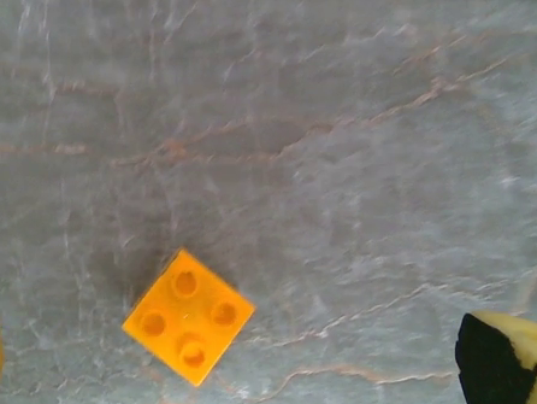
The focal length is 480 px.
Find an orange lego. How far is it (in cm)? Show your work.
Pixel: (188, 318)
Edge pixels: (158, 357), (219, 278)
Apparent size = √((219 - 158)² + (357 - 278)²) = 100 px
Physical size ≈ 3.2 cm
Distance from the camera = focal length · physical size / apparent size = 480 · 3.2 / 100 = 15.4 cm
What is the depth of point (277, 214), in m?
0.201
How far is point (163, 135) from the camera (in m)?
0.201
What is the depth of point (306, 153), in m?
0.205
